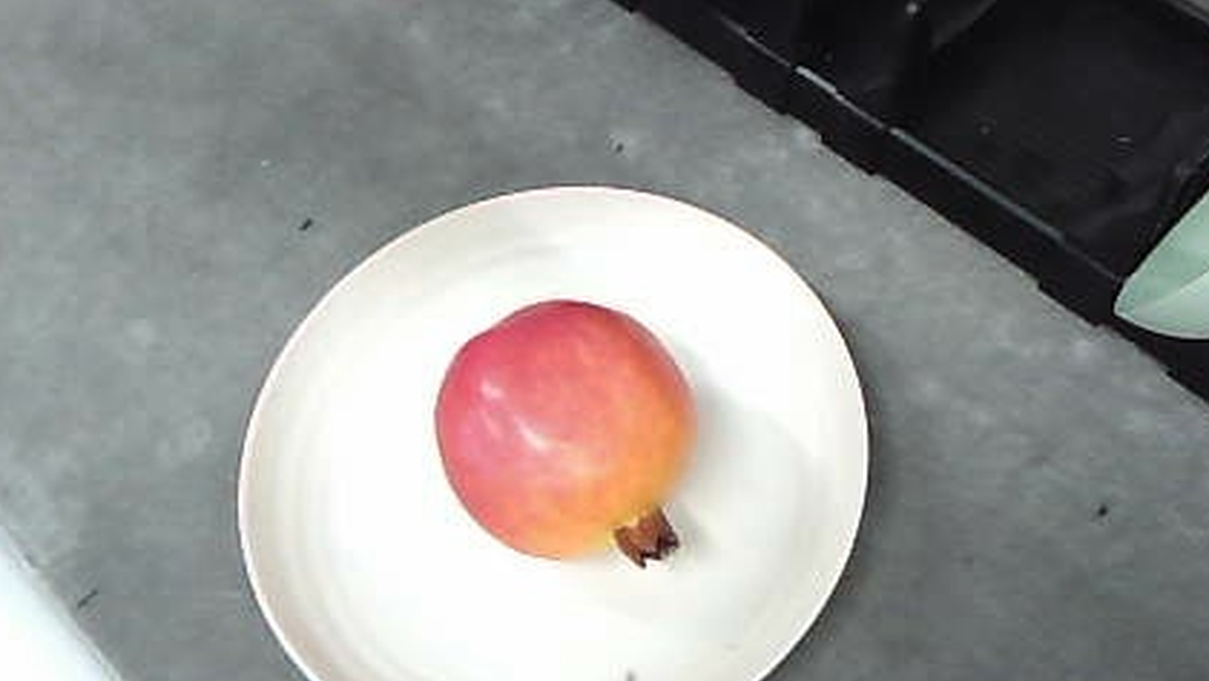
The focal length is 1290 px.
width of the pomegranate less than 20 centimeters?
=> yes
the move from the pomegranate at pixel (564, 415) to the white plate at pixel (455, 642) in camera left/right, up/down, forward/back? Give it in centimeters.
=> 3 centimeters to the left, then 7 centimeters down, then 4 centimeters forward
